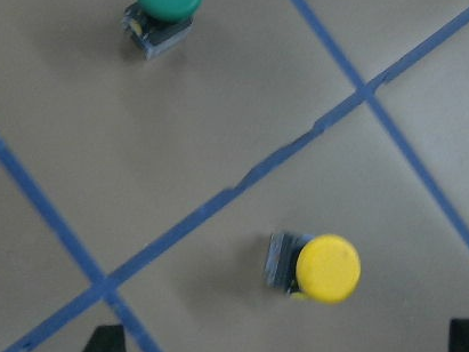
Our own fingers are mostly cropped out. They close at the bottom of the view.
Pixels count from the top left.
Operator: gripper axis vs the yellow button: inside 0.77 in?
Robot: No
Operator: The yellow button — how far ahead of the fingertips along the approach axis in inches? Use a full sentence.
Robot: Along the tool axis, the yellow button sits beyond the tool tip by 5.3 in.
